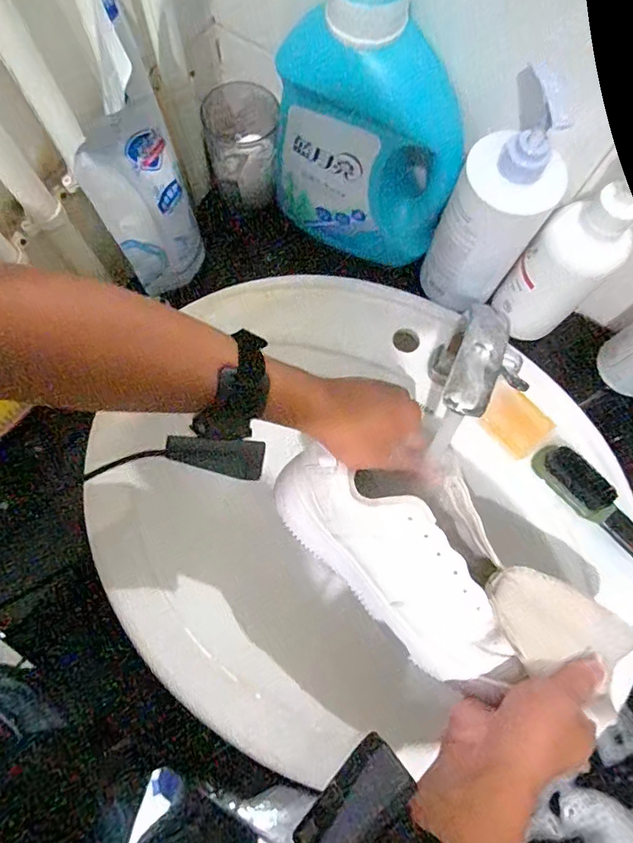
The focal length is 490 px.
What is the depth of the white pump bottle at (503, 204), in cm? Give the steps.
Edges: (558, 88), (424, 295)
True size ≈ 21.6 cm
Apparent size = √((558 − 424)² + (295 − 88)²) = 247 px
Distance = focal length × true size ÷ apparent size = 490 × 21.6 ÷ 247 = 42.9 cm
